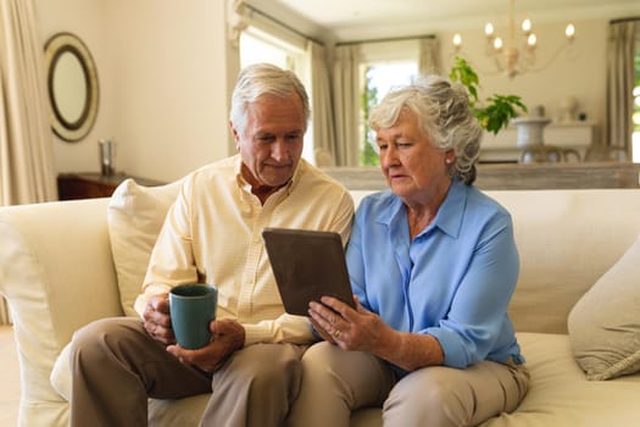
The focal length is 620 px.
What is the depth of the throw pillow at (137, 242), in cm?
176.0
